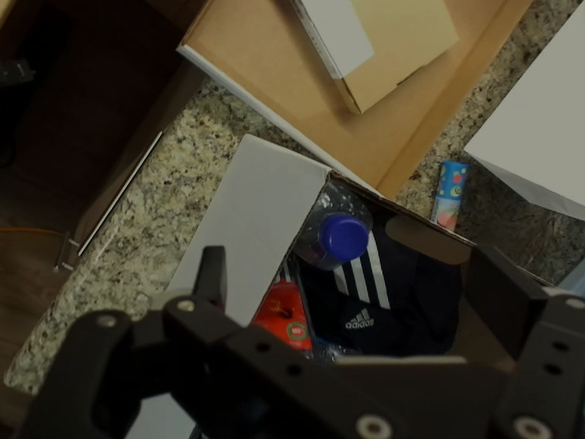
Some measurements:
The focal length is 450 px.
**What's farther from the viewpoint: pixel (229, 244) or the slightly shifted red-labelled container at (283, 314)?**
pixel (229, 244)

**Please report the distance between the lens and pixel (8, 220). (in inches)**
48.8

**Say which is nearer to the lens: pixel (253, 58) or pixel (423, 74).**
pixel (253, 58)

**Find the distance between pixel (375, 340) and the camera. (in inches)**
19.5

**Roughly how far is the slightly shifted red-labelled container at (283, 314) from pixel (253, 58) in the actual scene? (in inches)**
12.3

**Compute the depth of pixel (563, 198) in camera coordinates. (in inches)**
19.4

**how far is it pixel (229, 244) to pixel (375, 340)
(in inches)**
7.8

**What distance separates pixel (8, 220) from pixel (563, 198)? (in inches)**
52.6

